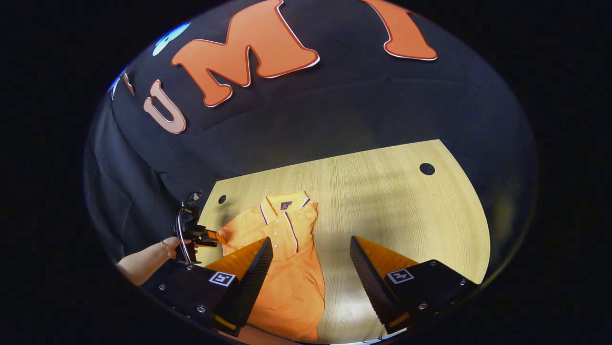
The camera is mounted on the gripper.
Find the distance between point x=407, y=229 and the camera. 11.6 in
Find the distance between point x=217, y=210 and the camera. 23.5 in
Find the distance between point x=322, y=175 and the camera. 21.0 in
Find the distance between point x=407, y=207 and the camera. 13.2 in
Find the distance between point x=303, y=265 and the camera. 12.8 in
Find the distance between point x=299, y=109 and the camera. 15.1 in
